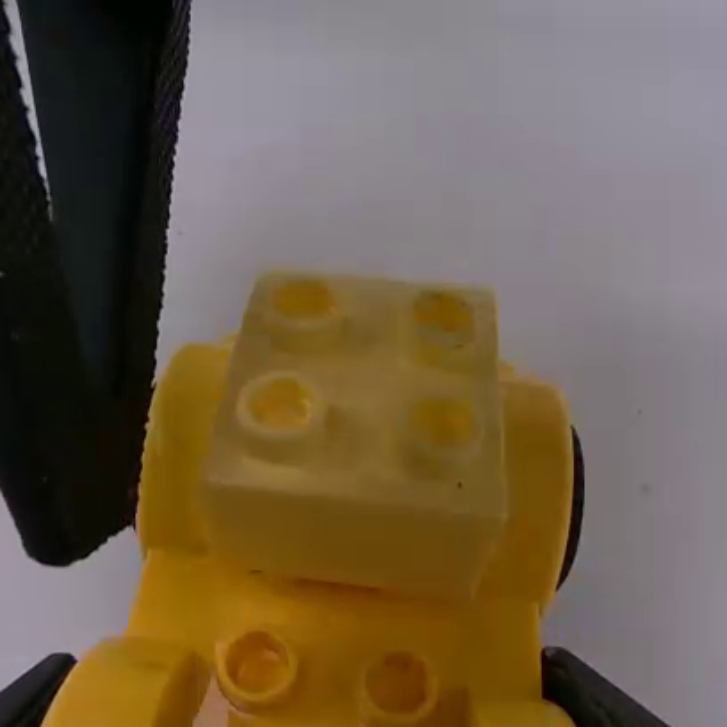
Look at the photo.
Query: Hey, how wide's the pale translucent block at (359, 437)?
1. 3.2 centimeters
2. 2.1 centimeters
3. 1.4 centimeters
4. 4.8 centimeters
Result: 1
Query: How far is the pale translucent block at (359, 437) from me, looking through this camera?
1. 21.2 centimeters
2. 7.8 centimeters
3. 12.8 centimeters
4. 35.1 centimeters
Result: 2
